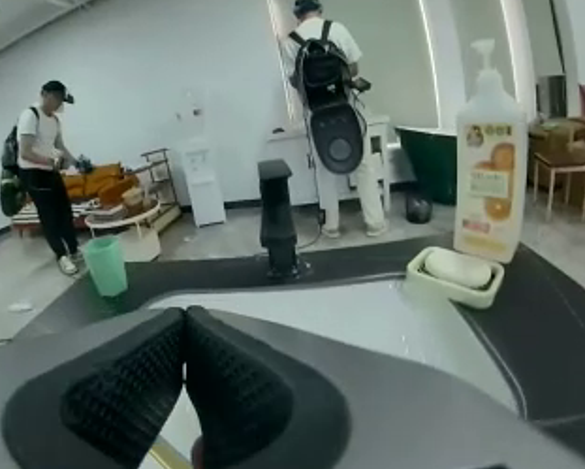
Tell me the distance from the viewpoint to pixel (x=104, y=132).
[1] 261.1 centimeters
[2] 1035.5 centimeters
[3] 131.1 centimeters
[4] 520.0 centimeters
[1] 261.1 centimeters
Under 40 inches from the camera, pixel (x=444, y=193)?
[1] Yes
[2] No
[2] No
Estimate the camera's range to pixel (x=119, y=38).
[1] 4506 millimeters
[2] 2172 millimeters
[2] 2172 millimeters
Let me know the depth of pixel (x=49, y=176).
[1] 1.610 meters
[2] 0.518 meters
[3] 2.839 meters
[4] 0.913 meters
[1] 1.610 meters
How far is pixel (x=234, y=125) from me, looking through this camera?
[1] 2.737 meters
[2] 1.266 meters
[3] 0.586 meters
[1] 2.737 meters
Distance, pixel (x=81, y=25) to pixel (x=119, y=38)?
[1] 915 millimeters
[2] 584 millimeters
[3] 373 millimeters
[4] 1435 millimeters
[2] 584 millimeters
